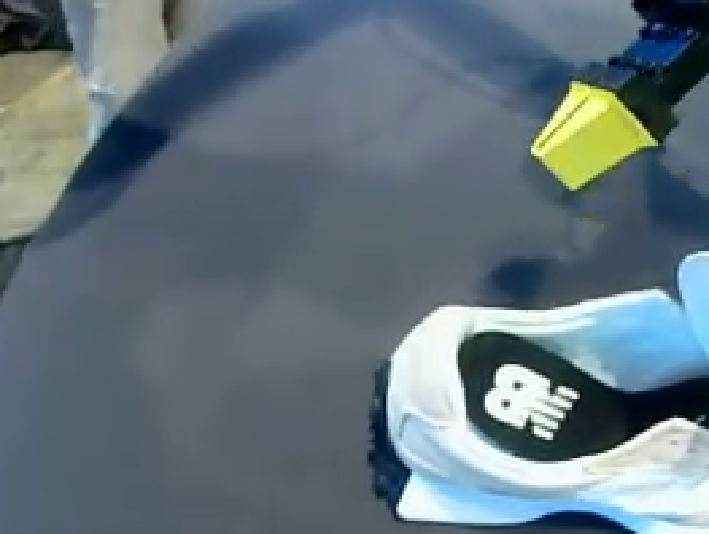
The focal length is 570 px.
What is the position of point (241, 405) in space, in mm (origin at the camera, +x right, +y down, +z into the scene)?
(-70, 81, 333)

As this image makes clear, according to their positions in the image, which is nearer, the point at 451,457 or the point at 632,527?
the point at 451,457

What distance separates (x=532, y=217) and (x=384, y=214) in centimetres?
11.0

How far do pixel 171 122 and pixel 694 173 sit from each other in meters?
0.476

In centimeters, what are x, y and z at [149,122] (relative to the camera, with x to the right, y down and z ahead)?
(-19.7, -14.4, 50.9)

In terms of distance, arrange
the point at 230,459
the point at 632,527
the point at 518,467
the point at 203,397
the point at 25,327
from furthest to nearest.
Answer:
the point at 25,327, the point at 203,397, the point at 230,459, the point at 632,527, the point at 518,467

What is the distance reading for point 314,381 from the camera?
0.340 metres

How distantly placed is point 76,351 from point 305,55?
356 mm

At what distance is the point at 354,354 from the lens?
1.144ft

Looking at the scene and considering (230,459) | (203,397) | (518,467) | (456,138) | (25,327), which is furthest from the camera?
(456,138)

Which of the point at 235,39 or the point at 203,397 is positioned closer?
the point at 203,397

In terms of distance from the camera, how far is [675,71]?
0.561 ft

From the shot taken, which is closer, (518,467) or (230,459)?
(518,467)

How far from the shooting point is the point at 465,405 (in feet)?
0.727

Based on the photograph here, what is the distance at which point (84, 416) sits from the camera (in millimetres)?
337

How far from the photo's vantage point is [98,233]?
430 millimetres

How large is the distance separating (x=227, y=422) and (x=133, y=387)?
73 millimetres

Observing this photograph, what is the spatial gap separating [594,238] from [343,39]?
0.342 m

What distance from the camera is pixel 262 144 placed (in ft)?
1.553

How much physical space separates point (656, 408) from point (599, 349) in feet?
0.151

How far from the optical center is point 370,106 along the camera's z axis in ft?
1.628

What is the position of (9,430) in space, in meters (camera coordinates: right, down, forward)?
(-0.248, 0.094, 0.335)

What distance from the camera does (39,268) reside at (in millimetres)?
416
